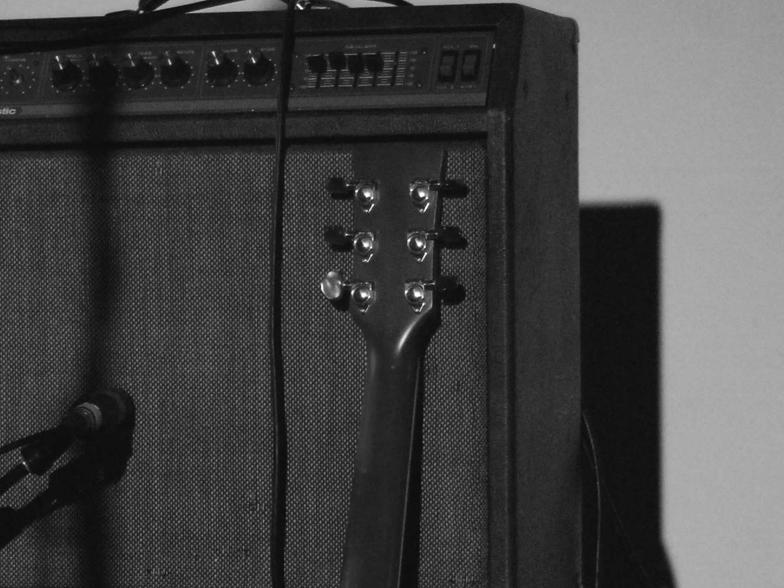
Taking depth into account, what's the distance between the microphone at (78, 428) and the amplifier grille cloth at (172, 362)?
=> 10.7 centimeters
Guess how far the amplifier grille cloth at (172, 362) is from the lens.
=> 251.2 centimeters
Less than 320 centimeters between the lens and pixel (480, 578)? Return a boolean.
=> True
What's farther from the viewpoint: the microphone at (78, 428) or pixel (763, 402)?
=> Pixel (763, 402)
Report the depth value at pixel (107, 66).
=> 251.0 centimeters
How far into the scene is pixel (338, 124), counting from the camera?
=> 245.0 centimeters
